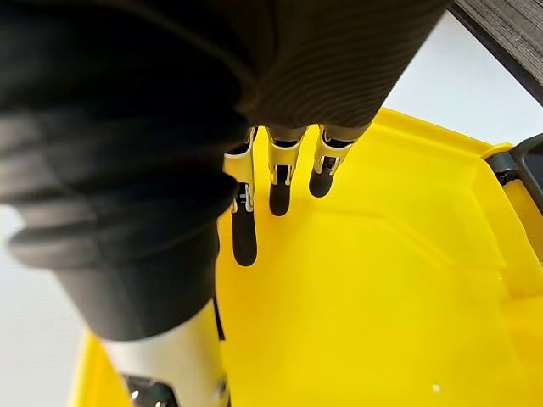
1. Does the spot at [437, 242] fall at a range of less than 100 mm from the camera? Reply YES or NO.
NO.
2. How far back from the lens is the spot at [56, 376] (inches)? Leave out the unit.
5.6
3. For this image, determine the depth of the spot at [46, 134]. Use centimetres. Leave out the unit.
3.9
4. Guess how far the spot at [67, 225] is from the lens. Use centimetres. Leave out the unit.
4.6
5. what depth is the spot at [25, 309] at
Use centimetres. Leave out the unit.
15.3
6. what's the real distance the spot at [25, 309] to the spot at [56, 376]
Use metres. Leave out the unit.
0.044
